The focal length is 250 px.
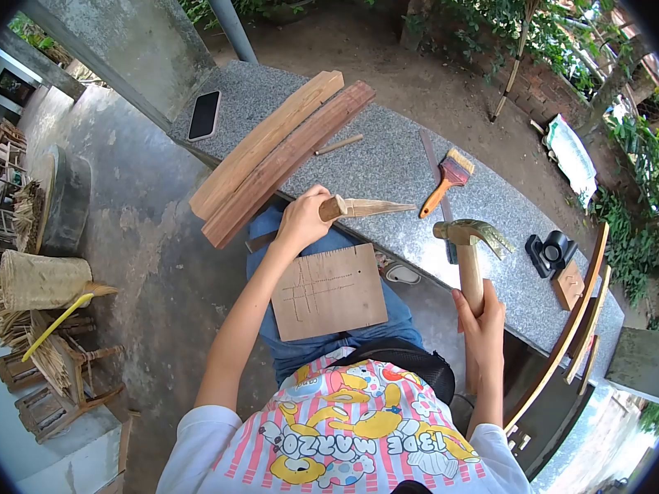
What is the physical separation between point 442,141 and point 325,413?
0.56 m

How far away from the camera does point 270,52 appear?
1.66m

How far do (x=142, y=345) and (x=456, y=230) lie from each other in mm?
1560

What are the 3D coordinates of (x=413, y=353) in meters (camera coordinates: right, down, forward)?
(0.143, 0.179, 0.384)

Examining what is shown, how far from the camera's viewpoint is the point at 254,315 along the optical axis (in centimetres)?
36.8

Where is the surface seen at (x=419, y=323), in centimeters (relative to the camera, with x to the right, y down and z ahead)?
(40.5, 34.4, 105.2)

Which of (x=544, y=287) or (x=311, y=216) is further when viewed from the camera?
(x=544, y=287)

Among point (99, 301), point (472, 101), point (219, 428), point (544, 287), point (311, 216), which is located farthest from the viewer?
point (472, 101)

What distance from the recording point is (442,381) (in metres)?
0.35

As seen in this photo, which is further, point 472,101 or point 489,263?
point 472,101

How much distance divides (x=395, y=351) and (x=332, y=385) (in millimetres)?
132

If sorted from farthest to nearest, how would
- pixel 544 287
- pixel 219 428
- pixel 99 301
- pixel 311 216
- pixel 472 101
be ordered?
pixel 472 101
pixel 99 301
pixel 544 287
pixel 311 216
pixel 219 428

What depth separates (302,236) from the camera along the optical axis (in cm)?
39.5

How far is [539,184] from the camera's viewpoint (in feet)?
4.78

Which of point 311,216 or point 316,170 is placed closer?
point 311,216

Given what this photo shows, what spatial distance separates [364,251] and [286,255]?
0.17 m

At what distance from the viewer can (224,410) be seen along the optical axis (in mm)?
251

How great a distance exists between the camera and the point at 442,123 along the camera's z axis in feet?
5.00

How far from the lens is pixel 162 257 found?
3.660ft

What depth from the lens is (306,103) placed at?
478 mm

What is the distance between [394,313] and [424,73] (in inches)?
78.21

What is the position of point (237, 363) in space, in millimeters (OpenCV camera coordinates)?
(-144, 184, 349)

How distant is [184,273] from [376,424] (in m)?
1.17
